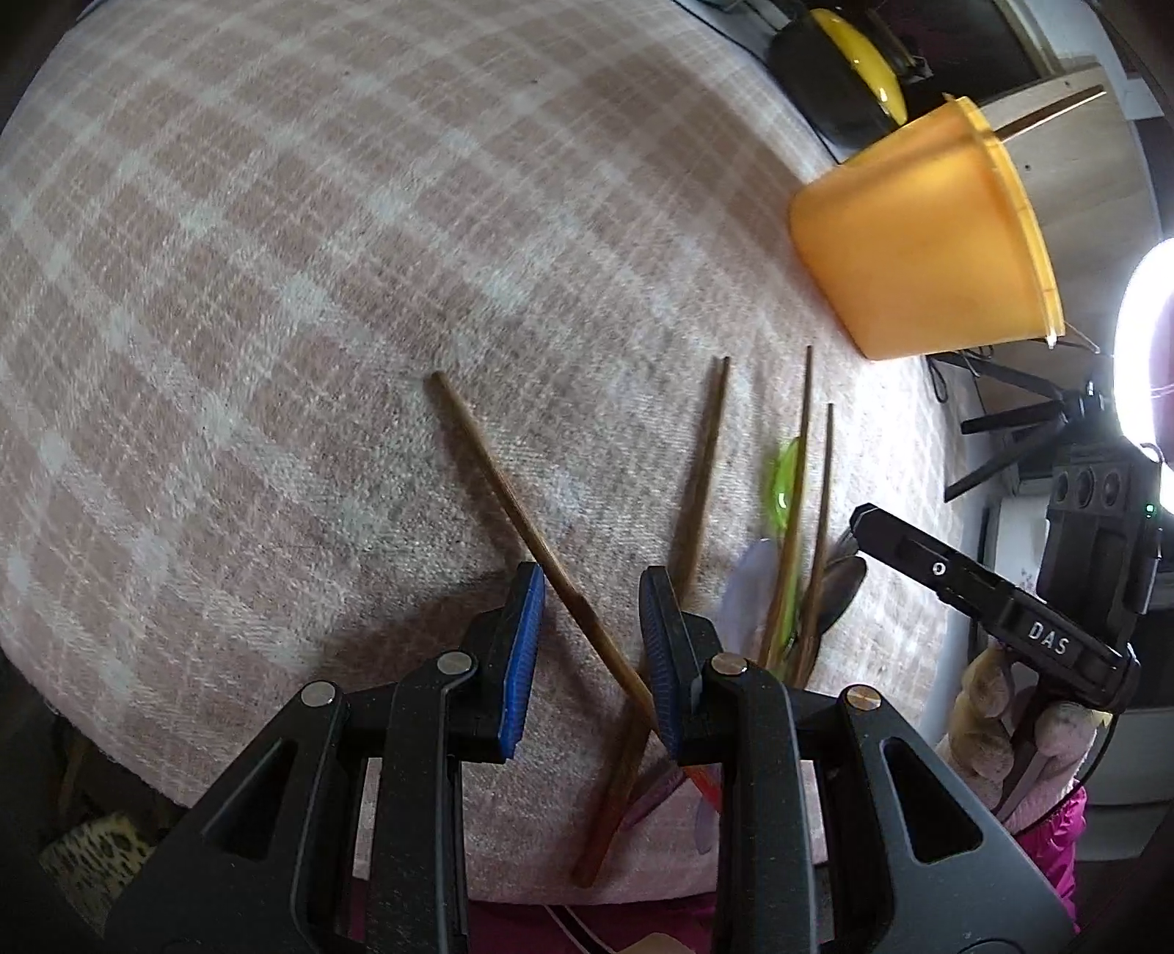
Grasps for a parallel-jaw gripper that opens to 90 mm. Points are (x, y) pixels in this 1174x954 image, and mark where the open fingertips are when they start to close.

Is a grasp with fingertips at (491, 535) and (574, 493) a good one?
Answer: No

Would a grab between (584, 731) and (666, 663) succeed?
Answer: Yes

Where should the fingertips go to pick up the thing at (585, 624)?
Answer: [[569, 678], [636, 627]]

